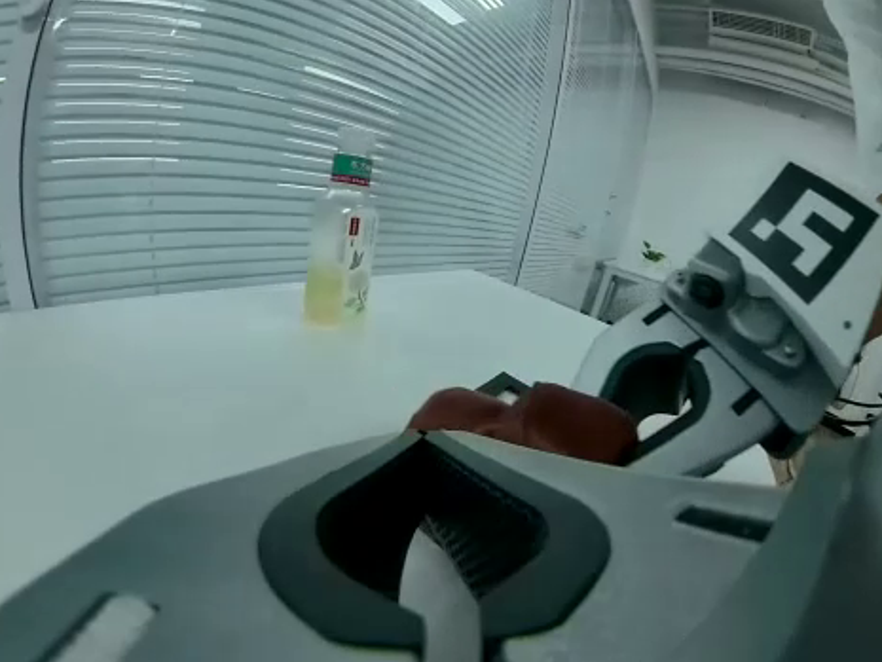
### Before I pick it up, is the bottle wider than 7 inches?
No.

